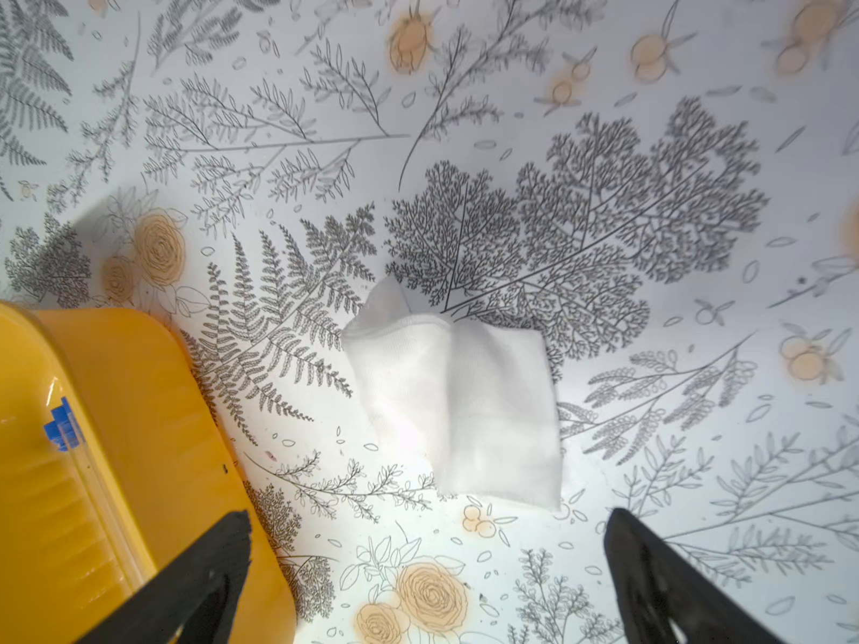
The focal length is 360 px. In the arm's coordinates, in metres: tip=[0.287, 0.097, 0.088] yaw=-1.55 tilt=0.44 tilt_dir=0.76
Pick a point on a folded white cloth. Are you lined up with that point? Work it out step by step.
Folded white cloth: pixel (453, 407)
Where the gripper would land: (473, 418)
Error right in the picture ≈ -0.010 m
Error up in the picture ≈ 0.003 m
Picture right, in the arm's axes = (cos(yaw), sin(yaw)) = (cos(-1.55), sin(-1.55)) = (0.021, -1.000)
Picture up, in the arm's axes = (-sin(yaw), cos(yaw)) = (1.000, 0.021)
Move = error right × picture right + error up × picture up = -0.010 × (0.021, -1.000) + 0.003 × (1.000, 0.021) = (0.003, 0.010) m
Target = tip + move = (0.287, 0.097) + (0.003, 0.010) = (0.290, 0.107) m
Distance to move = √(0.003² + 0.010²) = 0.010 m
Lined up (within 0.02 m)? 0.010 < 0.02, so yes
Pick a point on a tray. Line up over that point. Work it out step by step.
Tray: pixel (137, 390)
Where the gripper would land: (473, 418)
Error right in the picture ≈ -0.155 m
Error up in the picture ≈ 0.009 m
Picture right, in the arm's axes = (cos(yaw), sin(yaw)) = (cos(-1.55), sin(-1.55)) = (0.021, -1.000)
Picture up, in the arm's axes = (-sin(yaw), cos(yaw)) = (1.000, 0.021)
Move = error right × picture right + error up × picture up = -0.155 × (0.021, -1.000) + 0.009 × (1.000, 0.021) = (0.006, 0.155) m
Target = tip + move = (0.287, 0.097) + (0.006, 0.155) = (0.293, 0.252) m
Distance to move = √(0.006² + 0.155²) = 0.155 m
Lined up before moving (within 0.02 m)? 0.155 ≥ 0.02, so no
